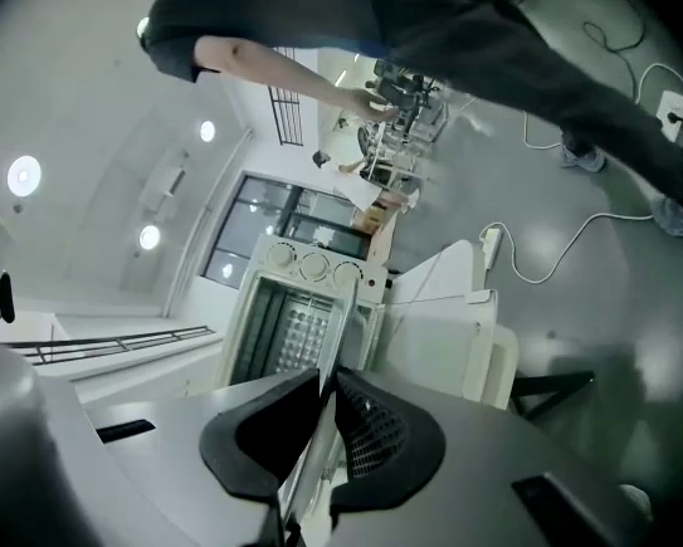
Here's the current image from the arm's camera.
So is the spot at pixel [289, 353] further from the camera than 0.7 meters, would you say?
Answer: No
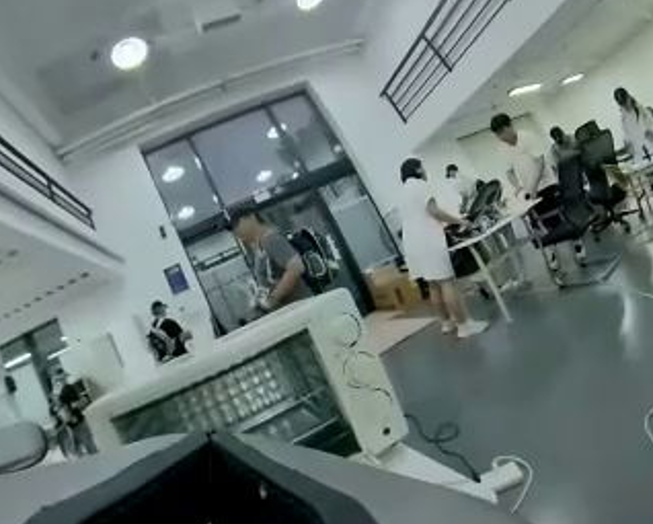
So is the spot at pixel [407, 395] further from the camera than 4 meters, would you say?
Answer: No
